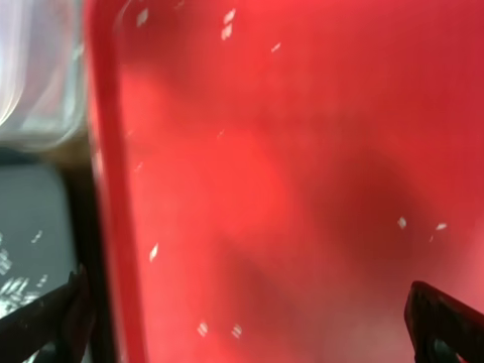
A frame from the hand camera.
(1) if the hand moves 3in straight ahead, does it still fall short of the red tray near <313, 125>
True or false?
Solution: True
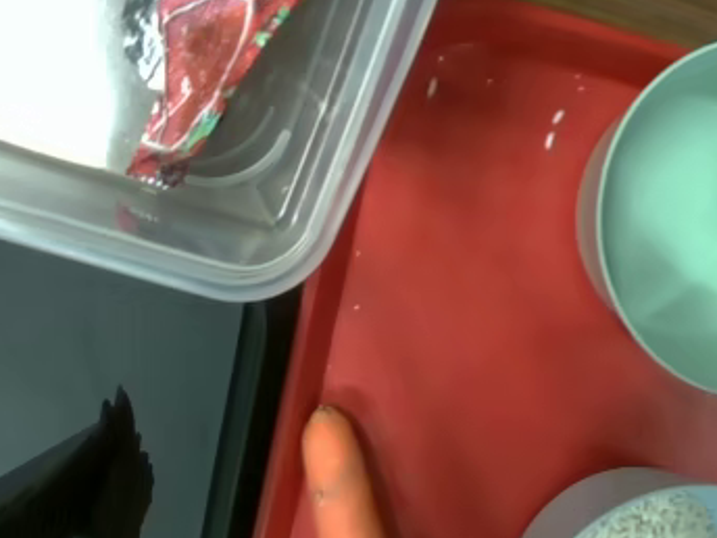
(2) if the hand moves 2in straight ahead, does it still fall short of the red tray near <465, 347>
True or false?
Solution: True
